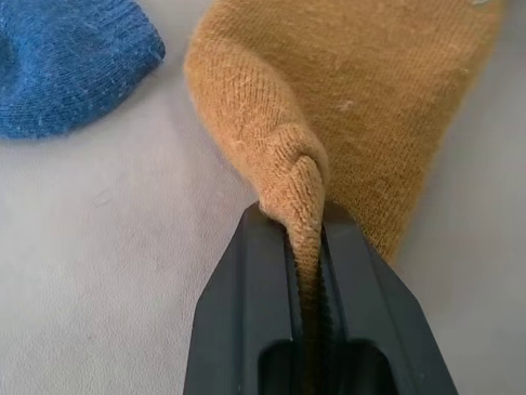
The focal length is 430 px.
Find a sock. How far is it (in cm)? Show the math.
Pixel: (341, 45)
Edges: (196, 33), (437, 147)
Size in the image = sqrt((437 - 196)^2 + (147 - 33)^2) = 267 px
Real size ≈ 6.8 cm
Distance = focal length * real size / size in the image = 430 * 6.8 / 267 = 11.0 cm
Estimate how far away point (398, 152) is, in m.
0.104
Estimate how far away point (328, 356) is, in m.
0.063
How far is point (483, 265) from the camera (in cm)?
9.8
